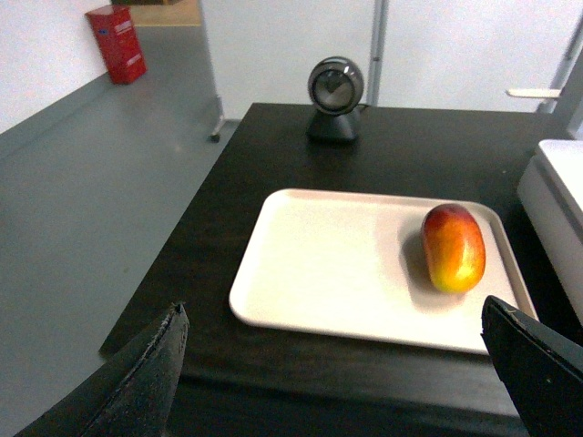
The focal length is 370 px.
Query: Where in the image can you see a mango?
Result: (x=453, y=247)
Query: Tell me how far it is between pixel (x=269, y=138) and pixel (x=346, y=64). (in centimeters)
Result: 17.8 cm
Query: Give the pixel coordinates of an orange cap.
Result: I can't answer that: there isn't an orange cap in the photo.
